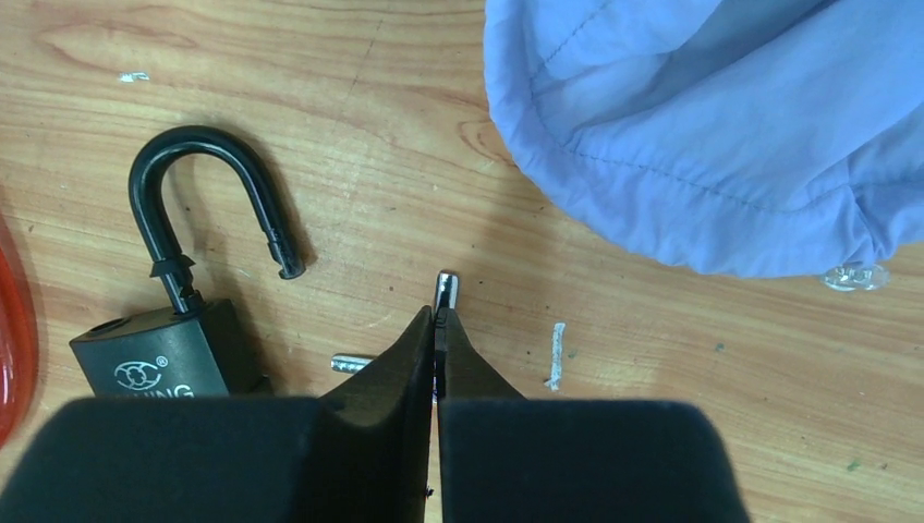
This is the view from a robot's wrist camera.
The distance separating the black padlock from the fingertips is 3.2 inches.
